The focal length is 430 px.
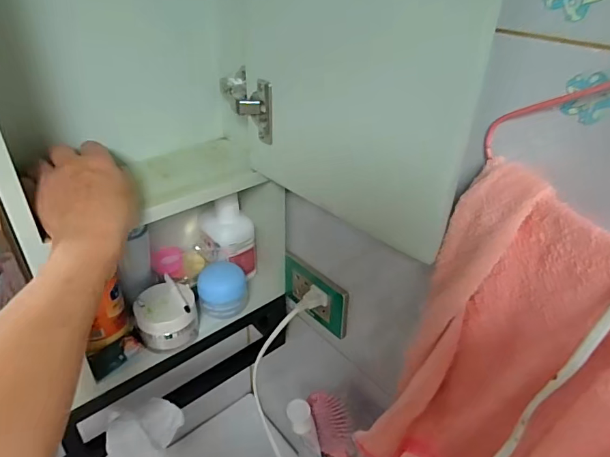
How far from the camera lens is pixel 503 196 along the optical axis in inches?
10.76

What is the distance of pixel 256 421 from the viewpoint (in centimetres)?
82.8

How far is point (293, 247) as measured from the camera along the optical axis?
56.2cm

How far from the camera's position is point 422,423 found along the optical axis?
1.416 feet

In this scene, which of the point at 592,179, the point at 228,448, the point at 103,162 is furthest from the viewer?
the point at 228,448

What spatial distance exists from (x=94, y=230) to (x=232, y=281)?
235 mm

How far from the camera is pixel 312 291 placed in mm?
532

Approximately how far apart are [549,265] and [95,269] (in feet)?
0.96

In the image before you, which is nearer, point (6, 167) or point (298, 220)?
point (6, 167)

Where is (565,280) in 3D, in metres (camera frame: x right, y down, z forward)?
(0.145, 0.029, 0.241)

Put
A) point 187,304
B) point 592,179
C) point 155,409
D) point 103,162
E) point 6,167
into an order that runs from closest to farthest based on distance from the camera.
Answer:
point 592,179 → point 6,167 → point 103,162 → point 187,304 → point 155,409

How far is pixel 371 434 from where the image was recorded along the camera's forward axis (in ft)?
1.30

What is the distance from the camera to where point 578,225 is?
229 millimetres

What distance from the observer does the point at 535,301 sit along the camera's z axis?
0.866ft

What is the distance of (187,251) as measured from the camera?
589 millimetres

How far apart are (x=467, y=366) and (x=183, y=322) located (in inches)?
11.84

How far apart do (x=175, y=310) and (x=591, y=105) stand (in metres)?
0.42

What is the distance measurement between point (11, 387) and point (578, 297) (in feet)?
0.97

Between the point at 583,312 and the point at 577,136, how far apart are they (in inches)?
4.49

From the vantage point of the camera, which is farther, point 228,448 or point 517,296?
point 228,448

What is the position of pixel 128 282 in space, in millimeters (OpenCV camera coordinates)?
(-206, 63, 505)

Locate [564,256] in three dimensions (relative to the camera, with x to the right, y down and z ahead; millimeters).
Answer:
(144, 15, 239)

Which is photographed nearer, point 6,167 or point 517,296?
point 517,296
